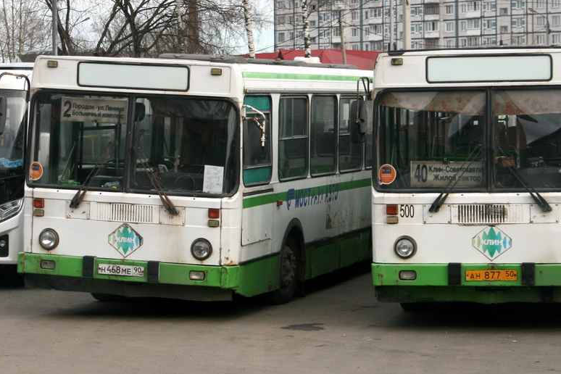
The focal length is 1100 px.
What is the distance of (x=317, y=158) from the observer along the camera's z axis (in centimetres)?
1297

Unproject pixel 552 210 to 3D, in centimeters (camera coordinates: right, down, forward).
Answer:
(241, 21, 979)

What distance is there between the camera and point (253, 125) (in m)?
11.0

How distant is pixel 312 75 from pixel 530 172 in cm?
371

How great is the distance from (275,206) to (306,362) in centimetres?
292

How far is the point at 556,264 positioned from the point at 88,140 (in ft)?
15.2

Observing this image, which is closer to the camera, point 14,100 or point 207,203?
point 207,203

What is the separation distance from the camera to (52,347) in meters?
9.64

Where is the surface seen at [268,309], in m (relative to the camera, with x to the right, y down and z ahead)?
(-0.13, 1.32, 11.96)

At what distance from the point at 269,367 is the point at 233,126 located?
2800 mm

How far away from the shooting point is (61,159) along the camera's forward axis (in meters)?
11.0

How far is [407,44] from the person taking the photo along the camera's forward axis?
2812 centimetres

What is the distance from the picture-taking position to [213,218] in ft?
34.6

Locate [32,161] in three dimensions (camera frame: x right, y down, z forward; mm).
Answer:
(-2504, -252, 11074)

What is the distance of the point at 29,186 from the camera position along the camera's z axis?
11.1m

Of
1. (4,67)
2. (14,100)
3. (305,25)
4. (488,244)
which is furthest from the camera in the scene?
(305,25)

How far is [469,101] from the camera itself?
999cm

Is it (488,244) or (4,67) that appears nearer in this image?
(488,244)

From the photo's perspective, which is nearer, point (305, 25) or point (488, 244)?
point (488, 244)

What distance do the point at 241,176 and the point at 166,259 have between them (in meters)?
1.08

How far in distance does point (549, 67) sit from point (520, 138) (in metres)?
0.69

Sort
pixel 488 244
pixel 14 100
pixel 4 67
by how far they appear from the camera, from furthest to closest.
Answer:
pixel 4 67 > pixel 14 100 > pixel 488 244

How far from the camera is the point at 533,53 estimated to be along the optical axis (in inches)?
391
